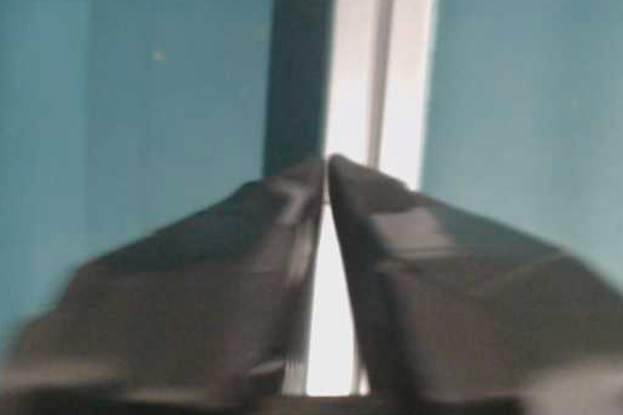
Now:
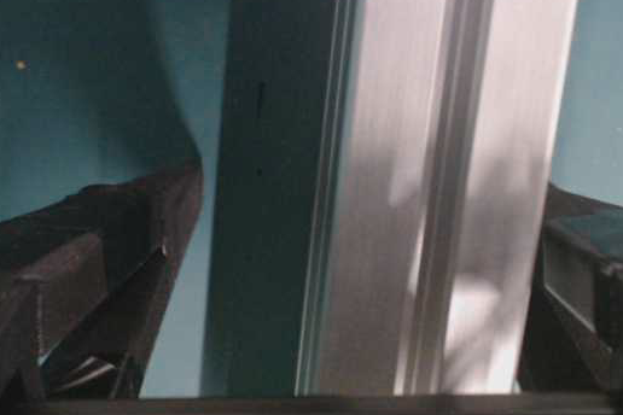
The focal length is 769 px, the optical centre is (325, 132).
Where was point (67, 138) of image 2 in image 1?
[184, 95]
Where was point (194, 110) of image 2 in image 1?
[255, 78]
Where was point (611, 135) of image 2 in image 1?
[488, 88]
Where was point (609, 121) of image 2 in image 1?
[486, 80]
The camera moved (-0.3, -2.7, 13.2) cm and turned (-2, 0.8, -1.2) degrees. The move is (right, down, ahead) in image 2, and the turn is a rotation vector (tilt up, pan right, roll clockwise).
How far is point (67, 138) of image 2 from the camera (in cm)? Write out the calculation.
Match in image 1: (184, 95)
Lens distortion: small
Corrected for the turn = (184, 95) rotated by (2, -0.8, 1.2) degrees = (174, 65)
Disparity in x = 174 − 67 = 107 px
Pixels from centre = 174 − 325 = -151 px
Depth = (focal length × move right − pixels from centre × move ahead) ÷ disparity = (769 × (-0.3) − (-151) × 13.2) ÷ 107 = (-230.7 − (-1993.2)) ÷ 107 = 1762.5 ÷ 107 = 16.5 cm
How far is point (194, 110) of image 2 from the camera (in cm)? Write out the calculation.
Match in image 1: (255, 78)
Lens distortion: small
Corrected for the turn = (255, 78) rotated by (2, -0.8, 1.2) degrees = (245, 49)
Disparity in y = 49 − 110 = -61 px
Pixels from centre = 49 − 132 = -83 px
Depth = (focal length × move down − pixels from centre × move ahead) ÷ disparity = (769 × (-2.7) − (-83) × 13.2) ÷ (-61) = (-2076.3 − (-1095.6)) ÷ (-61) = -980.7 ÷ (-61) = 16.1 cm
